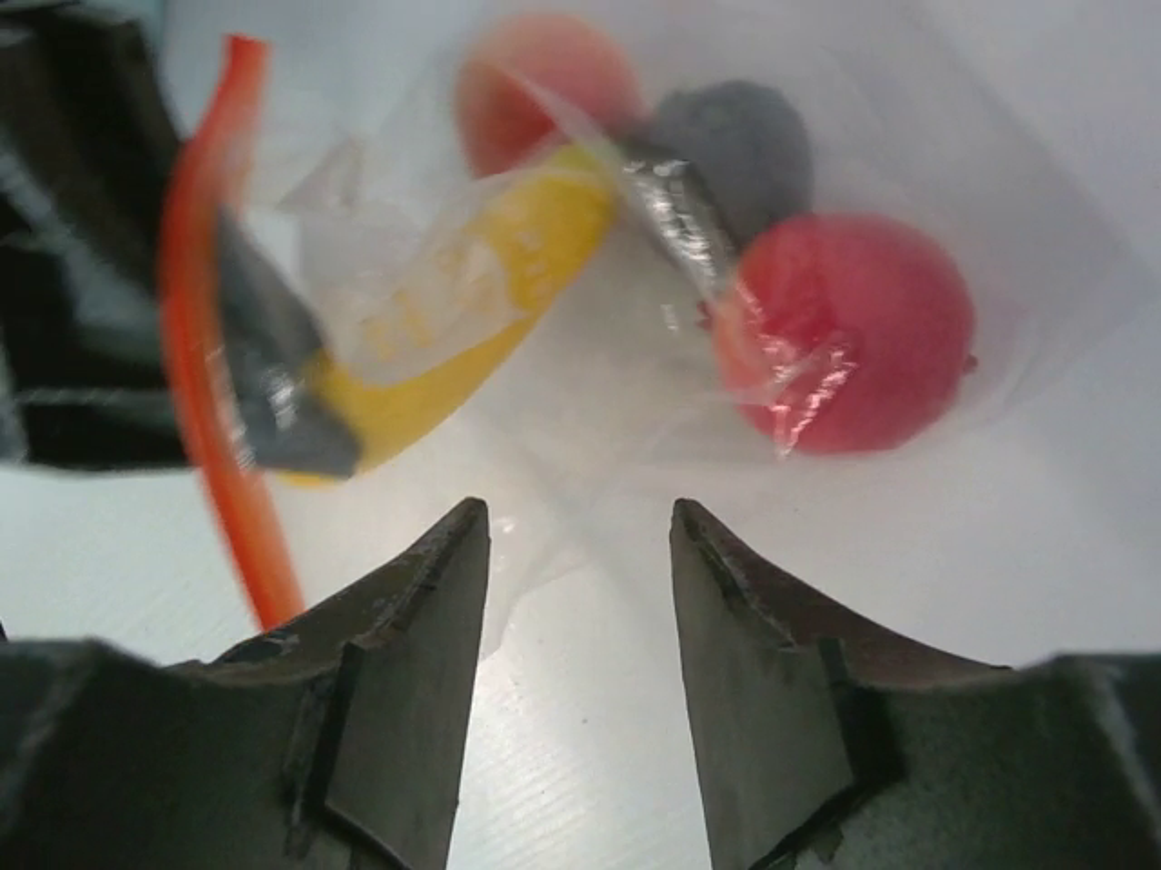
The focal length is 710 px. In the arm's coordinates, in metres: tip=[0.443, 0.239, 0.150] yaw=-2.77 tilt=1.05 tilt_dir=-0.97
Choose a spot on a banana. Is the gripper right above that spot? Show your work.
Banana: pixel (463, 299)
Going straight down, the gripper lands at: (703, 515)
Error right in the image ≈ -0.045 m
Error up in the image ≈ 0.059 m
Image right, in the arm's axes = (cos(yaw), sin(yaw)) = (cos(-2.77), sin(-2.77)) = (-0.932, -0.363)
Image up, in the arm's axes = (-sin(yaw), cos(yaw)) = (0.363, -0.932)
Move = error right × image right + error up × image up = -0.045 × (-0.932, -0.363) + 0.059 × (0.363, -0.932) = (0.063, -0.039) m
Goal = tip + move = (0.443, 0.239) + (0.063, -0.039) = (0.506, 0.200) m
Length of the move = √(0.063² + (-0.039)²) = 0.074 m
Lined up (within 0.02 m)? 0.074 ≥ 0.02, so no
